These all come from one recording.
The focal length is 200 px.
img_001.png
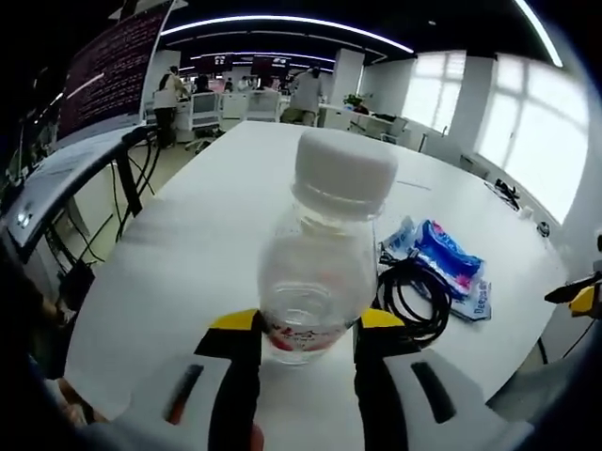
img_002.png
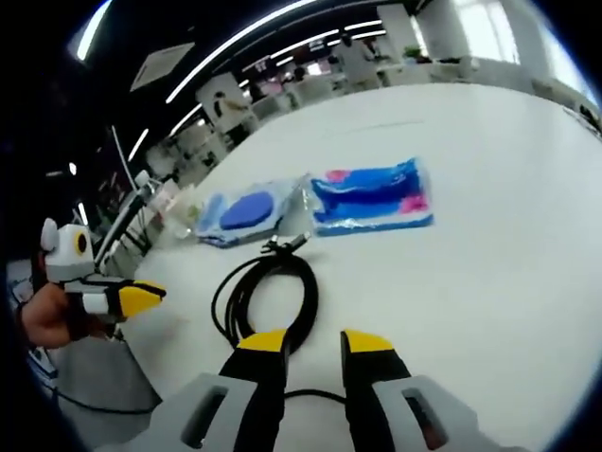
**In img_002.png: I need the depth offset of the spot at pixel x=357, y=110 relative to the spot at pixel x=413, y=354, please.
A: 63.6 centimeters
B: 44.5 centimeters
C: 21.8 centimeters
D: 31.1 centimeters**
B

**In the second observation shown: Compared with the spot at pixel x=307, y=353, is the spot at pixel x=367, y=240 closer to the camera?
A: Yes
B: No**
B

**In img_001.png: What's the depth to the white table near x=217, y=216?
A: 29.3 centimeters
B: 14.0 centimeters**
A

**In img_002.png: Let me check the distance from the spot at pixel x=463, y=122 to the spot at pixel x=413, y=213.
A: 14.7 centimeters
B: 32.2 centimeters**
B

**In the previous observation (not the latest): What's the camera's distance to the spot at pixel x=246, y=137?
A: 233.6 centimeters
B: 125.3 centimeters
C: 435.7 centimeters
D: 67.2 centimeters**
D

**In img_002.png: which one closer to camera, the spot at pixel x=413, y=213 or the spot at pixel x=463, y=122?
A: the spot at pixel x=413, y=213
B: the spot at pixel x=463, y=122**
A

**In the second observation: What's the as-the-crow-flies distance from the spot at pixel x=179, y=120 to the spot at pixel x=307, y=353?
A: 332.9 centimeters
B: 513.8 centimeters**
B

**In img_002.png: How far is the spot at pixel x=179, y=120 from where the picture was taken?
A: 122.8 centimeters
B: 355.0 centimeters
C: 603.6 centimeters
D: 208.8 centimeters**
B

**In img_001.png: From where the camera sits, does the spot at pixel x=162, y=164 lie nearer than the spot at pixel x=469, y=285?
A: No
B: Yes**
A

